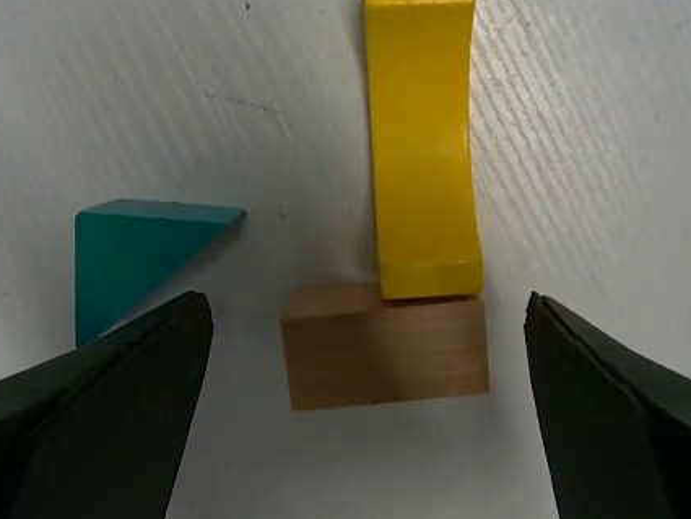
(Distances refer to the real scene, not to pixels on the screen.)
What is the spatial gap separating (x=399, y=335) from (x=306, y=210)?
0.04 metres

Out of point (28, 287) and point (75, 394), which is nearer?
point (75, 394)

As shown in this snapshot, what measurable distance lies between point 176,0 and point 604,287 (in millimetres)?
137

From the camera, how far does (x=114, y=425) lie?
10.3 cm

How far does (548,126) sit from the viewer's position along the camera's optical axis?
0.17 meters

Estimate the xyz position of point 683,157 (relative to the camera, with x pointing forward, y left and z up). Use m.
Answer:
(0.165, -0.092, 0.028)

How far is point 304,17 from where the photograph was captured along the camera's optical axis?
162 millimetres

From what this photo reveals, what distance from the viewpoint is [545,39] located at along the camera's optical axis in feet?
0.53

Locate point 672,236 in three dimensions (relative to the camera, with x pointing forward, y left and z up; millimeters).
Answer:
(170, -91, 6)

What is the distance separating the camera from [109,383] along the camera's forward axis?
0.10 m

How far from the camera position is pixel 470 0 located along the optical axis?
5.42 inches

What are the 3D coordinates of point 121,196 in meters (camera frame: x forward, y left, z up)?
(0.175, 0.060, 0.017)

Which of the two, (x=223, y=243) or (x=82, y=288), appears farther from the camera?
(x=223, y=243)

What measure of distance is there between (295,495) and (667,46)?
0.16 meters

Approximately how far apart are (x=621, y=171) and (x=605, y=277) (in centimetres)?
3.0

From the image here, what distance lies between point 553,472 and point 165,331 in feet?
0.26

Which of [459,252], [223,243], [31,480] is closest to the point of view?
[31,480]

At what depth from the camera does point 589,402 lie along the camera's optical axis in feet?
0.33

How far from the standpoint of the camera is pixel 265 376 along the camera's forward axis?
0.607ft

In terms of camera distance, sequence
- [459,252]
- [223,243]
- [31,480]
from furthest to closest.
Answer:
[223,243] > [459,252] > [31,480]

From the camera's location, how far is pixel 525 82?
0.16 meters

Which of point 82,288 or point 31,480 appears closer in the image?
point 31,480

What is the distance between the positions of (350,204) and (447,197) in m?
0.03
